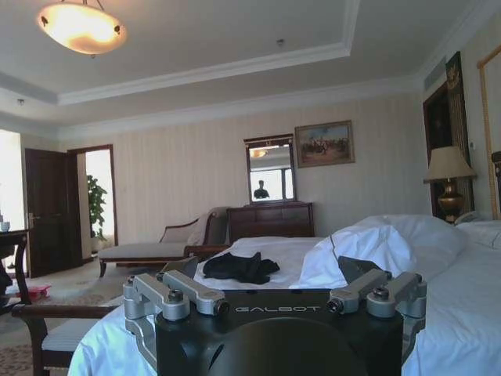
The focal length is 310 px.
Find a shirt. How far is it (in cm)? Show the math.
Pixel: (240, 267)
Edges: (203, 268), (279, 268)
Apparent size = 279 - 203 = 76 px
True size ≈ 34.9 cm
Distance from the camera = focal length * true size / apparent size = 310 * 34.9 / 76 = 142.4 cm
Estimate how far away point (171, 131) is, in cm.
491.9
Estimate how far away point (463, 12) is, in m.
2.722
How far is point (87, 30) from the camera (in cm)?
209.8
